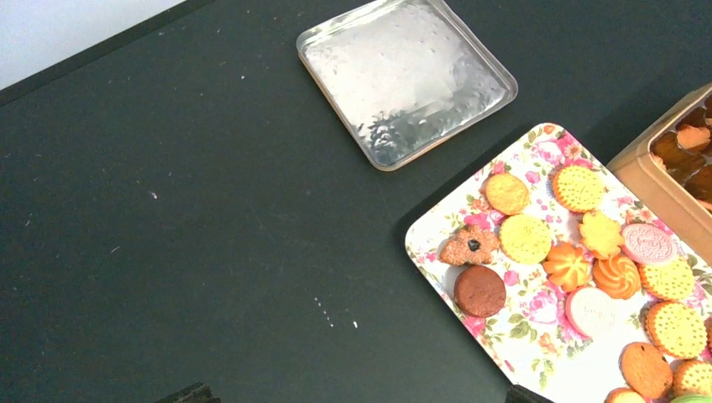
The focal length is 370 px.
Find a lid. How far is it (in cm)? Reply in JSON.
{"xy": [411, 79], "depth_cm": 39.5}
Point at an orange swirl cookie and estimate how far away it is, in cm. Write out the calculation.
Position in the image: (616, 277)
Edge pixels: (596, 282), (638, 274)
Apparent span = sqrt((638 - 596)^2 + (282 - 274)^2) = 43 px
True span ≈ 3.9 cm
Depth = focal length * true span / apparent span = 370 * 3.9 / 43 = 33.6 cm
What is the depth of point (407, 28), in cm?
41.6
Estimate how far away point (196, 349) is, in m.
0.309
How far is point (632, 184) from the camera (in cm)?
34.6
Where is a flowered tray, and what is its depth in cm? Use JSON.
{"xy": [550, 360], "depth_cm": 31.3}
